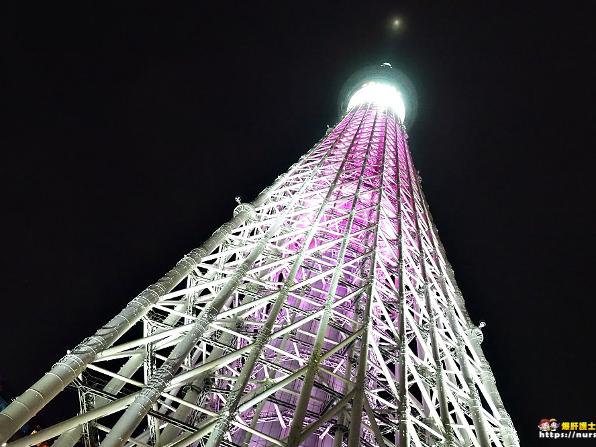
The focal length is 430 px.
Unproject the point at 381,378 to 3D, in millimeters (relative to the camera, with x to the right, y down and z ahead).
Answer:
(3481, 6462, 17663)

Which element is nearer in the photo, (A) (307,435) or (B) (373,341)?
(A) (307,435)

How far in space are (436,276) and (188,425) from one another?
14.6 meters

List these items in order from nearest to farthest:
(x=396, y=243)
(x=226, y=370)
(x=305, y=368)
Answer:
(x=305, y=368), (x=226, y=370), (x=396, y=243)

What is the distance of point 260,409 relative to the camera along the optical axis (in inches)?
459

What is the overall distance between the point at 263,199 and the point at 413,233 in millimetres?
8453

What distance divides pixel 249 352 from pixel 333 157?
63.5 feet

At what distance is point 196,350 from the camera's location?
48.8 feet

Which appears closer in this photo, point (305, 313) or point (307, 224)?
point (305, 313)

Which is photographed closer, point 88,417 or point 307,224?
point 88,417

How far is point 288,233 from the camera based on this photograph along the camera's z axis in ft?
55.0

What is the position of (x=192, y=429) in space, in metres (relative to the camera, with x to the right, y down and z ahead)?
(-2.11, 4.15, 8.69)

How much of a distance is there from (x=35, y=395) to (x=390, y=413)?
8.39 m

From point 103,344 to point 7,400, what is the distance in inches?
2663

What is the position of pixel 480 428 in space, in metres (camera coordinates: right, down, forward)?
(4.62, 5.18, 10.65)

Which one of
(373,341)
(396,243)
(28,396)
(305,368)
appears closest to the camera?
(28,396)

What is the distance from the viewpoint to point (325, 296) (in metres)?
18.4

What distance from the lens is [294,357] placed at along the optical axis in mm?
11673

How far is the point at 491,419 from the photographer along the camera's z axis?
38.8ft

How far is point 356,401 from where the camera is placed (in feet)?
30.7

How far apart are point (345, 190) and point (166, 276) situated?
54.1ft

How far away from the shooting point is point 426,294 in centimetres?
1561

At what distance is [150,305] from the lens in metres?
11.3
